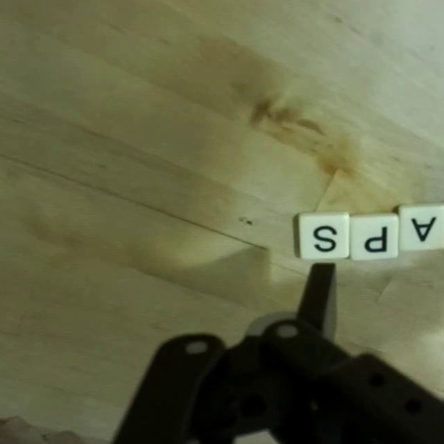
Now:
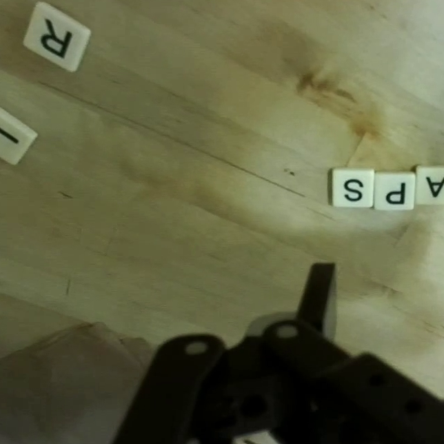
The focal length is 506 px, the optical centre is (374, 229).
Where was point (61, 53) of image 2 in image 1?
out of view
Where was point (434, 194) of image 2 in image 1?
[422, 237]
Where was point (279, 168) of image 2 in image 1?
[233, 217]
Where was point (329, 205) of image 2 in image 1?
[296, 258]
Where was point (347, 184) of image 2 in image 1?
[318, 232]
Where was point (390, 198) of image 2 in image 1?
[370, 245]
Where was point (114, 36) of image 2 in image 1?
[9, 63]
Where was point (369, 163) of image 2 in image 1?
[342, 206]
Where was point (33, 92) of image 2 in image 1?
out of view
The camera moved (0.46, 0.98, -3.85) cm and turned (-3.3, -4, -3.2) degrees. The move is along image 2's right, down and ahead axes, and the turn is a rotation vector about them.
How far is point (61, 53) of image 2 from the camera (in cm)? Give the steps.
In image 1: out of view, so can't triangulate
Depth ≈ 19.2 cm
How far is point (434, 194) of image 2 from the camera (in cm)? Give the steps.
In image 1: (422, 237)
Lens distortion: small
With the camera's turn undone = (422, 237) rotated by (3.3, 4, 3.2) degrees = (458, 211)
Shift in x = 458 - 434 = 24 px
Pixels from centre = 458 - 374 = 84 px
Depth = (focal length · move right - pixels from centre · move ahead) / shift = (506 · 0.46 - 84 · (-3.85)) / 24 = (232.76 - (-323.4)) / 24 = 556.16 / 24 = 23.2 cm
